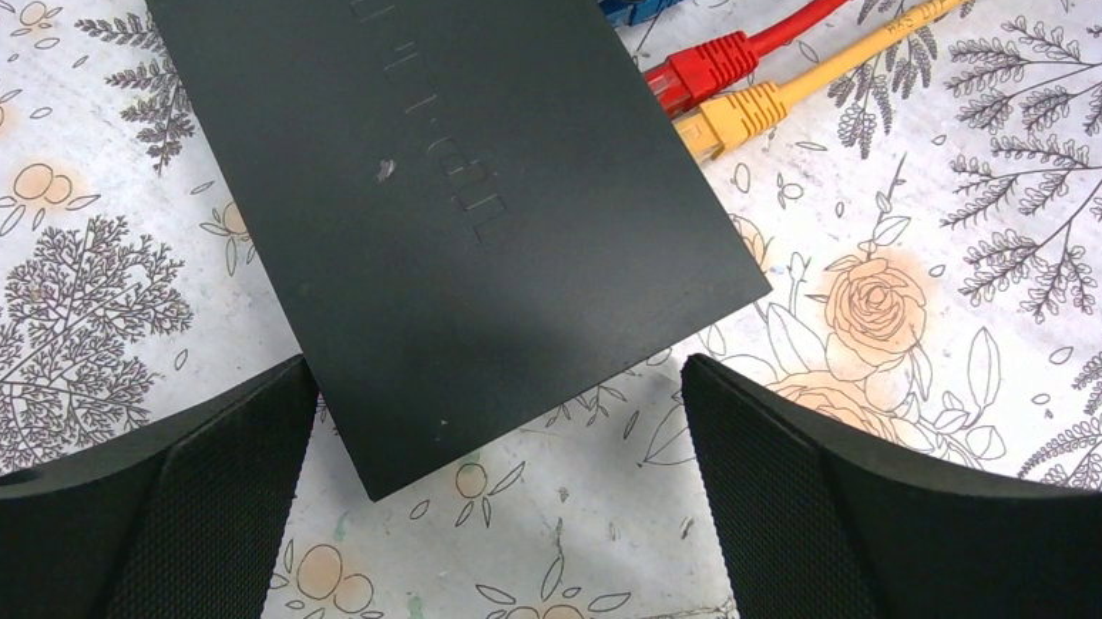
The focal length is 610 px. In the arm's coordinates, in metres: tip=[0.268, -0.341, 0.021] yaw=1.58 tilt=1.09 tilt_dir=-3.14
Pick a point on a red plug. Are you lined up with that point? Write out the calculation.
Red plug: pixel (706, 67)
Going straight down, the gripper lands at: (502, 360)
Offset right in the picture ≈ 0.052 m
Offset up in the picture ≈ 0.075 m
Picture right, in the arm's axes = (cos(yaw), sin(yaw)) = (cos(1.58), sin(1.58)) = (-0.009, 1.000)
Picture up, in the arm's axes = (-sin(yaw), cos(yaw)) = (-1.000, -0.009)
Move = offset right × picture right + offset up × picture up = 0.052 × (-0.009, 1.000) + 0.075 × (-1.000, -0.009) = (-0.075, 0.051) m
Goal = tip + move = (0.268, -0.341) + (-0.075, 0.051) = (0.193, -0.290) m
Distance to move = √((-0.075)² + 0.051²) = 0.091 m
Lined up (within 0.02 m)? 0.091 ≥ 0.02, so no
